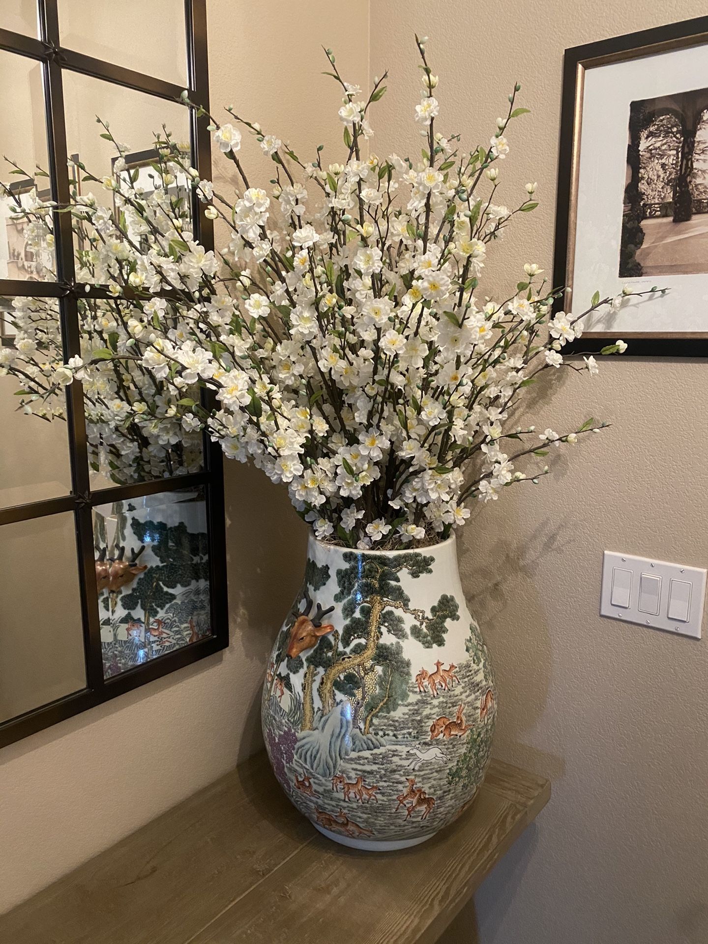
the vase rim longest visible dimension = 0.2 metres.
the mirror pane at x=104, y=154 size along longest axis = 0.3 metres.
estimated width of the painted ceramic vase = 0.3 metres.
the vase base length estimate = 0.2 metres.
distance between the vase rim at x=392, y=552 and the painted ceramic vase at x=378, y=696 = 0.2 metres.
